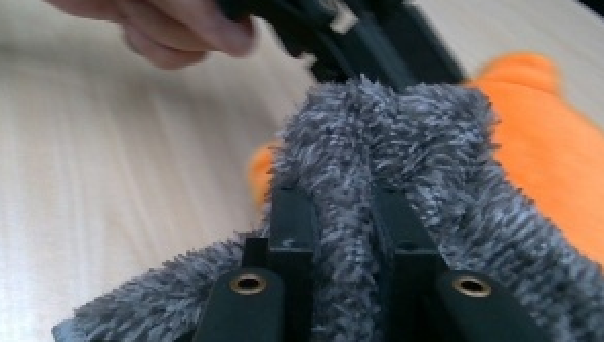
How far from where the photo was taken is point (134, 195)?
0.684 ft

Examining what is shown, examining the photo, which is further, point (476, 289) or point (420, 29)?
point (420, 29)

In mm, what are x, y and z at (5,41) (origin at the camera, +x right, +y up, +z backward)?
(-178, 77, -261)

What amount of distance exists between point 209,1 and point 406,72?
0.078 metres

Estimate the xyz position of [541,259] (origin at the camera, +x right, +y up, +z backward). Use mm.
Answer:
(45, -17, -84)

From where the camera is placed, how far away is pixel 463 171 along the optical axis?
93 mm

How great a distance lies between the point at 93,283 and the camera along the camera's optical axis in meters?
0.176

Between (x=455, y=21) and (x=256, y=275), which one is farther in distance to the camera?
(x=455, y=21)

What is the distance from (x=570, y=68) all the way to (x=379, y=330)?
41.1 centimetres

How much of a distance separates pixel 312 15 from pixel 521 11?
1.363ft

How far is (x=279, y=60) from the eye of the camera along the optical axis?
1.012 ft

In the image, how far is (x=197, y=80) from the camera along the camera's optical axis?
27.5 cm

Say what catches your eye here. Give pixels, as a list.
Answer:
- toy [574, 189]

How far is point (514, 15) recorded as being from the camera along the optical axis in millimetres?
451

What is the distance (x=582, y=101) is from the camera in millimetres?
363

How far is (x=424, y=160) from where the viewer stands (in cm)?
9.2

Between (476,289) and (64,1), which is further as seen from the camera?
(64,1)

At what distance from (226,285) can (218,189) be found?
158 millimetres
